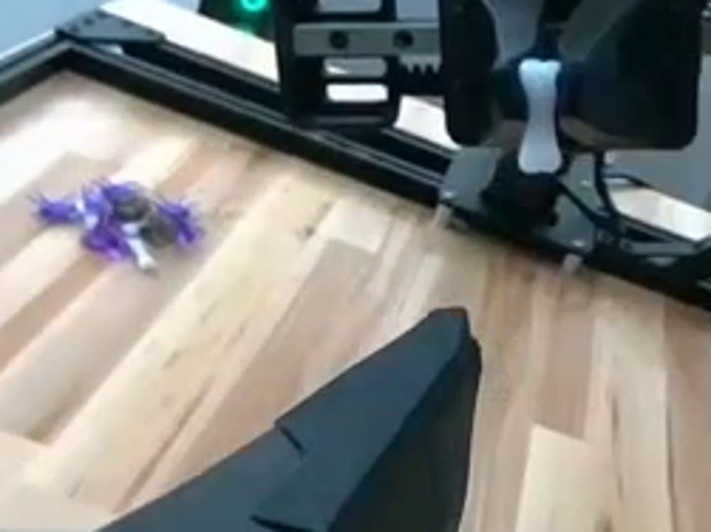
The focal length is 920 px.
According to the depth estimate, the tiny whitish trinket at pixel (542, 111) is 210 millimetres from the camera.
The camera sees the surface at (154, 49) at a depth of 786 millimetres.
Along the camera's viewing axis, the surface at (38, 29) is 2699 millimetres out.
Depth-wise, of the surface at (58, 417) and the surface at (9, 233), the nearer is the surface at (58, 417).
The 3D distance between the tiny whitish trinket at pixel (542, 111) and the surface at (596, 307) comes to 488 millimetres.
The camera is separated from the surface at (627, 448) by 553 millimetres.
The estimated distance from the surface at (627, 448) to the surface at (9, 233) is 386 millimetres.
